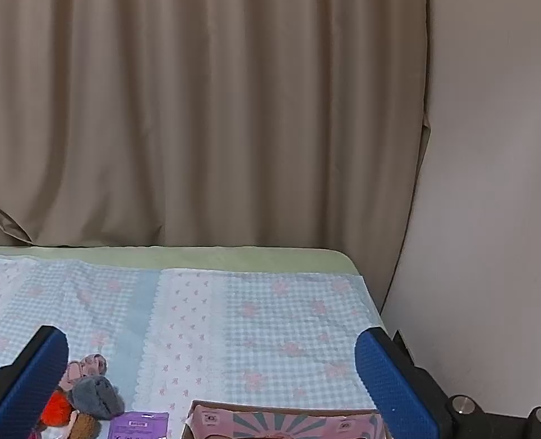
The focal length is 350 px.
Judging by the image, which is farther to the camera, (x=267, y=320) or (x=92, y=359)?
(x=267, y=320)

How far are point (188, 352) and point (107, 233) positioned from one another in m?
0.49

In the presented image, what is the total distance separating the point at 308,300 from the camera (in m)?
0.81

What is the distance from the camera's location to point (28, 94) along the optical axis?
0.71m

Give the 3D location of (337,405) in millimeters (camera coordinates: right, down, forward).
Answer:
(133, 333, 560)

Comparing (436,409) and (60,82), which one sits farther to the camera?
(60,82)

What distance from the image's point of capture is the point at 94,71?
742 millimetres

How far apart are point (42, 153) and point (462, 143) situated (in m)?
1.05

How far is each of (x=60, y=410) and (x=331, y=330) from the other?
0.57 m

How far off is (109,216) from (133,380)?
0.52 m

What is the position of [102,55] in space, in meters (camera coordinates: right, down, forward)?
(-0.403, -0.420, 0.725)

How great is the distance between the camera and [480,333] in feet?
1.95

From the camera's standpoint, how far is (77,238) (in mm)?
913

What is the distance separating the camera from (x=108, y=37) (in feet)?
2.30

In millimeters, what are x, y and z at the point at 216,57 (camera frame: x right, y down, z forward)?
(-119, -396, 774)

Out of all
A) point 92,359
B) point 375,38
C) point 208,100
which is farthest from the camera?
point 208,100

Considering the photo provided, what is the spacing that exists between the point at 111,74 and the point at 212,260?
568 millimetres

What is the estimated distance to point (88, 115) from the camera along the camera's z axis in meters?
0.79

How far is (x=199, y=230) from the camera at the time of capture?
39.52 inches

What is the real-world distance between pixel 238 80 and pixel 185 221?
16.85 inches

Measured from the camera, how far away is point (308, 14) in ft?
2.28

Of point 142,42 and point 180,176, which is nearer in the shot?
point 142,42

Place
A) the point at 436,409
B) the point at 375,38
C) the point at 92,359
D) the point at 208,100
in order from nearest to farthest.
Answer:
1. the point at 436,409
2. the point at 92,359
3. the point at 375,38
4. the point at 208,100
